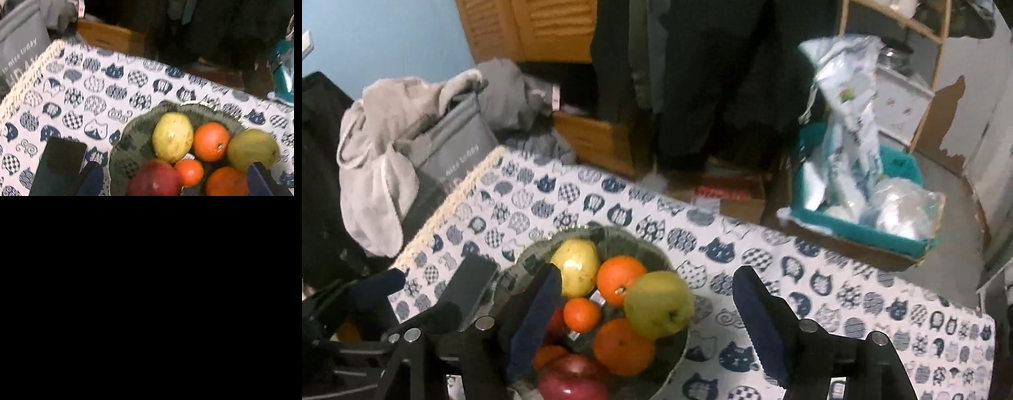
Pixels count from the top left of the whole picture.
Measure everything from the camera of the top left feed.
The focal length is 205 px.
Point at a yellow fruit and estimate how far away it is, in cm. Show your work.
Position in the image: (173, 137)
Endpoints: (154, 130), (191, 144)
Size in the image = √((191 − 154)² + (144 − 130)²) = 40 px
Physical size ≈ 6.1 cm
Distance = focal length × physical size / size in the image = 205 × 6.1 / 40 = 31.3 cm
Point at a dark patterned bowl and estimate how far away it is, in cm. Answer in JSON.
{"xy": [122, 149], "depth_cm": 33.2}
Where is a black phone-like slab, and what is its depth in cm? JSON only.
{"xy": [56, 176], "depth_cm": 26.6}
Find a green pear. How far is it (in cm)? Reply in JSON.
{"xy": [251, 151], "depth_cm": 26.2}
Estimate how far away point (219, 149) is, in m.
0.31
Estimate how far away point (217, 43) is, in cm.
56.6
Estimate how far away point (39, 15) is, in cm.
38.3
